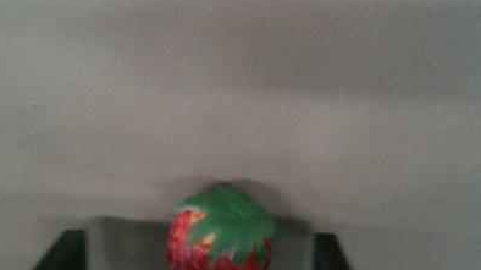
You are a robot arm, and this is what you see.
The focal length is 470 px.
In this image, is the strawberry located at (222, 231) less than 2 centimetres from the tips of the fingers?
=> Nope.
